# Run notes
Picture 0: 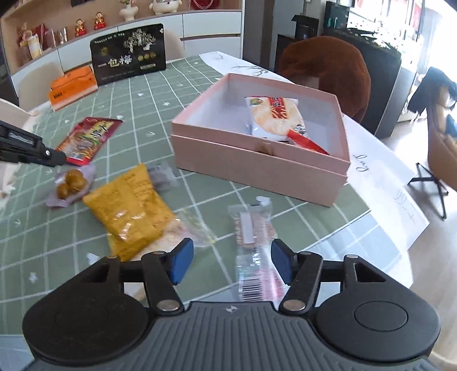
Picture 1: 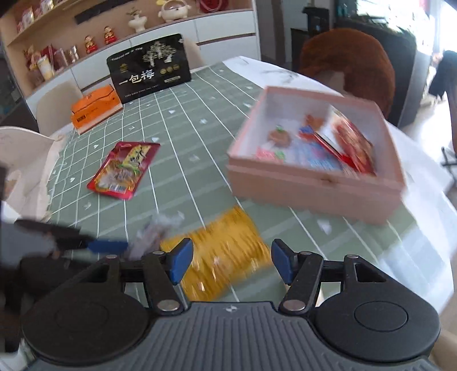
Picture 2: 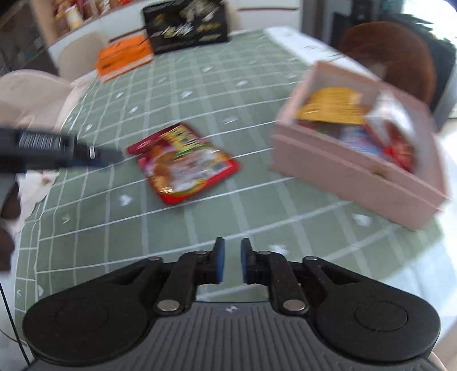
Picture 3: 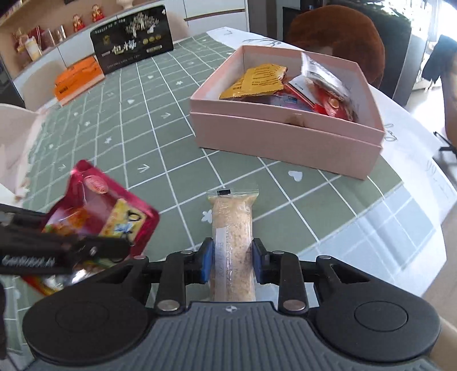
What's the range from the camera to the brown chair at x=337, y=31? 654mm
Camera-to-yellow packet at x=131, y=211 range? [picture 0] 196mm
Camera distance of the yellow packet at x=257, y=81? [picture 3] 260mm
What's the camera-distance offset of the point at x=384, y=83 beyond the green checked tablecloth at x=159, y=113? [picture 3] 1060mm
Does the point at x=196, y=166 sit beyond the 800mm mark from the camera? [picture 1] No
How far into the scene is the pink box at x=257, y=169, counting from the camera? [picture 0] 231mm
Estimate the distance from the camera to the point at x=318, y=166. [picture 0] 203mm
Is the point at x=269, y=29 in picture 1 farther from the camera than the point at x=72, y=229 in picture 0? Yes
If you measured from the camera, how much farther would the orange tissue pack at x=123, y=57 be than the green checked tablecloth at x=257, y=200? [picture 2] 199mm
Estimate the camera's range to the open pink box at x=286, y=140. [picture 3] 204mm
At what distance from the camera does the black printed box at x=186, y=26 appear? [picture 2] 445mm
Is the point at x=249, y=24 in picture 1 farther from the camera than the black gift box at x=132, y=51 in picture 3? Yes
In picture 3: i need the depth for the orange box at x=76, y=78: 413mm
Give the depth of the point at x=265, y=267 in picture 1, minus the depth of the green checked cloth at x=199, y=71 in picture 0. -328mm
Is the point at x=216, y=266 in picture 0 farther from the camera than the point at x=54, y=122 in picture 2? No
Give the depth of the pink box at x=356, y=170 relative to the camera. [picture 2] 167mm
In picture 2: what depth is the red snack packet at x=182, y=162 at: 236mm
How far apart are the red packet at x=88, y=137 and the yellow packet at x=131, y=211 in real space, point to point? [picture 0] 221mm
